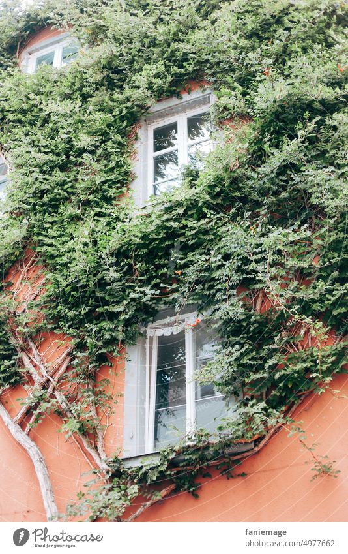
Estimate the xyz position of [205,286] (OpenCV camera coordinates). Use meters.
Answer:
(0.29, 0.09, 4.93)

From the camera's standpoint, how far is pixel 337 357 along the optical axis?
4141 mm

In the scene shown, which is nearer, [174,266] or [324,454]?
[324,454]

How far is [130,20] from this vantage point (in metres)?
7.38

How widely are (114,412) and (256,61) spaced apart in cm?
425

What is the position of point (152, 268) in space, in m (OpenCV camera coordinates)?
(-0.21, -0.08, 5.28)

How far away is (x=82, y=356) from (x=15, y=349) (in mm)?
862

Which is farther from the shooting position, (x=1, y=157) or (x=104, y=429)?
(x=1, y=157)

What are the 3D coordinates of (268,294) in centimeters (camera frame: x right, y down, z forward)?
(82, 15, 461)

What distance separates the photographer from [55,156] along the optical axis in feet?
22.0

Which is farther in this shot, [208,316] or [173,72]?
[173,72]

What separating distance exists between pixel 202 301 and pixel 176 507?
177cm

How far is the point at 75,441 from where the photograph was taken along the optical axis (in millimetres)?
4867

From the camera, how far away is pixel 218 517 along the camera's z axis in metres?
4.07

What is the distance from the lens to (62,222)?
6172 millimetres

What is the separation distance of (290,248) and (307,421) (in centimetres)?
147

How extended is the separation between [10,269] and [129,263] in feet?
5.79

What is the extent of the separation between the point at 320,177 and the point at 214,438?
8.07ft

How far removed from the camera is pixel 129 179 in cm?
640

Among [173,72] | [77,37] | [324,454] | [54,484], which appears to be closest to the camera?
[324,454]

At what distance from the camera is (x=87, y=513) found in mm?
4344

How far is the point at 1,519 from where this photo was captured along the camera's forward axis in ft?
15.4

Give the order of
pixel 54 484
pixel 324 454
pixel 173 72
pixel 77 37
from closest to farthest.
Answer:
pixel 324 454, pixel 54 484, pixel 173 72, pixel 77 37
